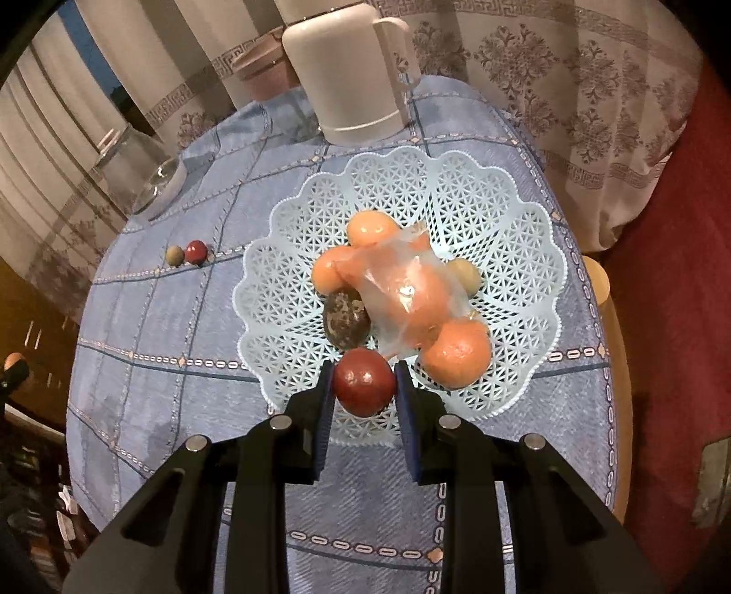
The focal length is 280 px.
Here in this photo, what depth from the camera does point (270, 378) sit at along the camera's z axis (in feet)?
0.52

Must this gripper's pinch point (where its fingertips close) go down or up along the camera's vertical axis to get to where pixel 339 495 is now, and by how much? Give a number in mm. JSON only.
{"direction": "down", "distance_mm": 95}

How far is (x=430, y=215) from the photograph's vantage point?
223 mm

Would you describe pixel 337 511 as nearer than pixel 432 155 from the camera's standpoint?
Yes

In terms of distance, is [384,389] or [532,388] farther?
[532,388]

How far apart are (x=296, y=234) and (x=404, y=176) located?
104 millimetres

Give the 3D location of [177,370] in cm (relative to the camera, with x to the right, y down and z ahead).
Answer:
(-19.6, 7.6, 24.3)

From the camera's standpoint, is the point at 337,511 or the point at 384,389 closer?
the point at 384,389

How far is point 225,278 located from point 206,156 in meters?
0.38

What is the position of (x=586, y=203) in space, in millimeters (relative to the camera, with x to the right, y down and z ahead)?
(607, -260, 548)

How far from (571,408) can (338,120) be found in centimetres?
37.8

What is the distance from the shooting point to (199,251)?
296 mm

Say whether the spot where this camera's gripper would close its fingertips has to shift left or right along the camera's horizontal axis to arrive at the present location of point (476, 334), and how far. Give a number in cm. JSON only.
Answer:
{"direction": "right", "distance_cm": 5.9}

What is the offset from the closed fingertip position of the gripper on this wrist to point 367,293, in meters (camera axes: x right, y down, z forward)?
(0.002, -0.040, 0.045)

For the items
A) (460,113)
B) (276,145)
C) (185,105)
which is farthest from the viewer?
(185,105)

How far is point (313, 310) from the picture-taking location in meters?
0.22

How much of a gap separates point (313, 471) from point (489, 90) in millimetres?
594

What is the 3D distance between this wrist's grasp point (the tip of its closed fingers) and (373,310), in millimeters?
55

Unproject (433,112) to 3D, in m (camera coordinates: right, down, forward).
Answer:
(0.098, -0.257, 0.317)

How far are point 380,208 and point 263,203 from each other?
0.16 metres

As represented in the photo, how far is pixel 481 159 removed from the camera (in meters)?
0.26

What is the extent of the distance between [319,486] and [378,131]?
373 millimetres

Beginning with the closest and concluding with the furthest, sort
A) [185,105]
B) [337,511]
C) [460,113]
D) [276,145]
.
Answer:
[337,511], [460,113], [276,145], [185,105]

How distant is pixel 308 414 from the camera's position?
8.4 cm

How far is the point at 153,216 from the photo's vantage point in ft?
1.43

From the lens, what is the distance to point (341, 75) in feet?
0.79

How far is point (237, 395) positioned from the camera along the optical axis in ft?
0.69
